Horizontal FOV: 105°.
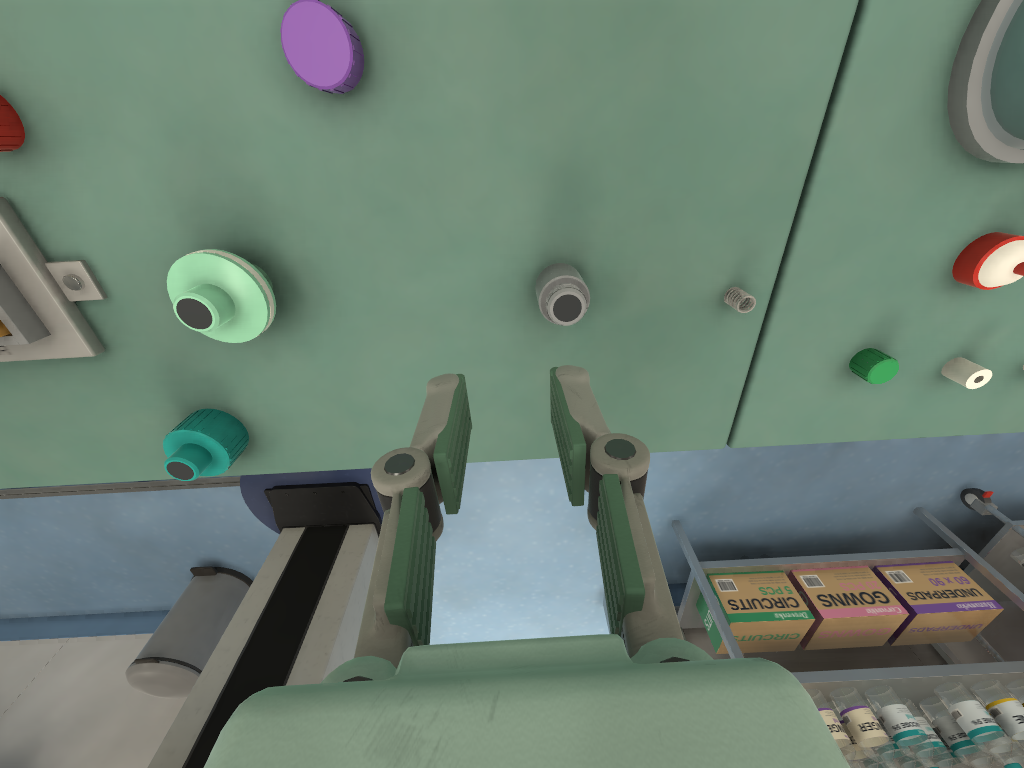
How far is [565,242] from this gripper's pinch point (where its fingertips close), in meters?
0.146

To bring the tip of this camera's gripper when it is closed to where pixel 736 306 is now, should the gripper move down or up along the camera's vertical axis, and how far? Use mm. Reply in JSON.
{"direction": "up", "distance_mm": 61}

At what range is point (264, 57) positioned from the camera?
190 mm

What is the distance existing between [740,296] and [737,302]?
0.063 ft

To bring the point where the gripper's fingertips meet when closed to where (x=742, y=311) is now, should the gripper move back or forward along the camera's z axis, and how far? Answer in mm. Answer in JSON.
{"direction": "forward", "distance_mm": 110}

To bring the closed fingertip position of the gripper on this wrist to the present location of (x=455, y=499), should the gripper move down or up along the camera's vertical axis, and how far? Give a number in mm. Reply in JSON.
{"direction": "down", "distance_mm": 21}

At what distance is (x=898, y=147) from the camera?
0.216 m

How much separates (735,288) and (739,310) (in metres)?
0.018

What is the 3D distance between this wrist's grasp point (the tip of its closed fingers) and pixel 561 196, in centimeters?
15.2

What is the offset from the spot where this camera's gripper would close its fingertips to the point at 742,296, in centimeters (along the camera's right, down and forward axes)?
(14.2, -6.7, 10.6)

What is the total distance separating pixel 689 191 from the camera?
0.738ft

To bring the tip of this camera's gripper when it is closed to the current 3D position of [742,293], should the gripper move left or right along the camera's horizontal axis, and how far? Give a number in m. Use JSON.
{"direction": "right", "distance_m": 0.144}

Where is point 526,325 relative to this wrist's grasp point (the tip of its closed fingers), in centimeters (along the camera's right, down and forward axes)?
(1.0, -5.2, 13.0)

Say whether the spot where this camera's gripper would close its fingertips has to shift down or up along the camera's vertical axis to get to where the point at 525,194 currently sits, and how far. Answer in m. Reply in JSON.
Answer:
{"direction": "up", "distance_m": 0.121}

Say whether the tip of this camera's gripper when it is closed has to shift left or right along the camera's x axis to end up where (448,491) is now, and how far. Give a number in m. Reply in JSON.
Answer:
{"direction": "left", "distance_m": 0.017}

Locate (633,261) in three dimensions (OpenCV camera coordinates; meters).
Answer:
(0.076, -0.076, 0.245)

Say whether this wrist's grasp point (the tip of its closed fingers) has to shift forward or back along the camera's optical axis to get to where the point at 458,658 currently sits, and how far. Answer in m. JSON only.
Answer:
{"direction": "back", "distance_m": 0.081}

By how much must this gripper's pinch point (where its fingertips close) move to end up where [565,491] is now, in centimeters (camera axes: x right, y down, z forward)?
(19.8, 38.3, 131.4)

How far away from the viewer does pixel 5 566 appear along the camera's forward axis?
1602 millimetres
